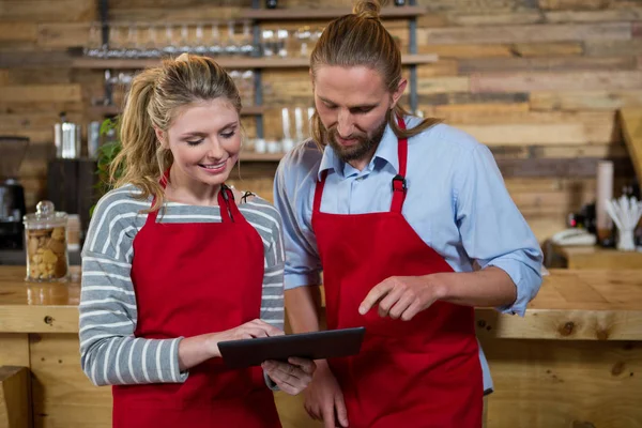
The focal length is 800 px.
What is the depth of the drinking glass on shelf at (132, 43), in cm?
454.3
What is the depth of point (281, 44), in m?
4.602
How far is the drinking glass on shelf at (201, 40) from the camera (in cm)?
445.3
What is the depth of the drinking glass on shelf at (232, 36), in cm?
452.7
